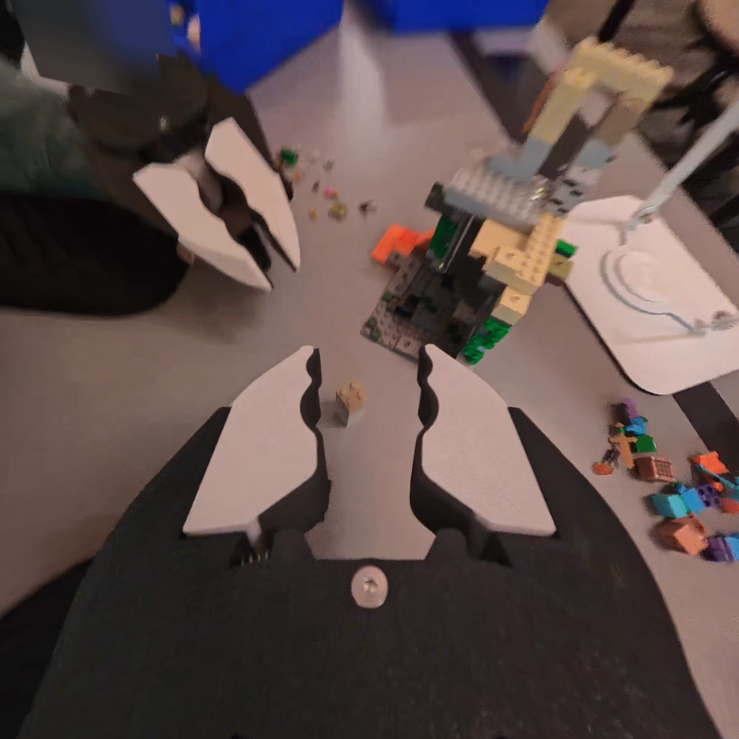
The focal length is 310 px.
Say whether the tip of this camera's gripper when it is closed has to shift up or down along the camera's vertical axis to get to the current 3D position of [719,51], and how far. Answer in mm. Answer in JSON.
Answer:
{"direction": "up", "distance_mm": 1392}

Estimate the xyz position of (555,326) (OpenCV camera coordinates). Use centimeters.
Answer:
(17.8, -4.1, 29.6)

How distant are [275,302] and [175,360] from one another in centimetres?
9.2

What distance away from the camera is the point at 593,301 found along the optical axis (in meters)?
0.306

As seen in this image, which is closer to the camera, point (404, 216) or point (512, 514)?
point (512, 514)

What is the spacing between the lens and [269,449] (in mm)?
79

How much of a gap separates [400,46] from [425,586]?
65.2 centimetres

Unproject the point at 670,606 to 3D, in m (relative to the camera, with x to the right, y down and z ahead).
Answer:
(0.206, 0.163, 0.213)

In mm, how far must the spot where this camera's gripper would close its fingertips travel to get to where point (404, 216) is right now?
244

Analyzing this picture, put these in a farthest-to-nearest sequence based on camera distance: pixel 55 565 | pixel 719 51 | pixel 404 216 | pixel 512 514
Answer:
pixel 719 51 → pixel 404 216 → pixel 55 565 → pixel 512 514

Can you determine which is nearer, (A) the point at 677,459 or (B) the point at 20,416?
(B) the point at 20,416

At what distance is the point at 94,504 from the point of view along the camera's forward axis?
0.663 feet

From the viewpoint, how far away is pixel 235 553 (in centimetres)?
5.8

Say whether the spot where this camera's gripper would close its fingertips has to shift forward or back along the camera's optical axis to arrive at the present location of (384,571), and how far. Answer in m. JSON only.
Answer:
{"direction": "back", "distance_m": 0.093}

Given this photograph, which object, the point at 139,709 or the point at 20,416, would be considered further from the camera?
the point at 20,416

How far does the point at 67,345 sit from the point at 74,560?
0.154 metres

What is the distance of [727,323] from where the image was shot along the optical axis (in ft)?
0.920

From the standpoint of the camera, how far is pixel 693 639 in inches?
8.11

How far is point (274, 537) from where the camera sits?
0.194ft

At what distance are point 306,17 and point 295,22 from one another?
0.023m

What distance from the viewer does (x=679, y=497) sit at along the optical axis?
227 mm

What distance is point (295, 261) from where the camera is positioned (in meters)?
0.194

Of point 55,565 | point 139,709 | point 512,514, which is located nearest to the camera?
point 139,709

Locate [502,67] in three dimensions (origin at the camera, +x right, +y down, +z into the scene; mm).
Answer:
(199, -453, 464)

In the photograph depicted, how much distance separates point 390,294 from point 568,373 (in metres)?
0.175

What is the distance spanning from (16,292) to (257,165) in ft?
0.713

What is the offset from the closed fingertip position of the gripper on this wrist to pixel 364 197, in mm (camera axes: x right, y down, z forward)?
(-6, -177, 191)
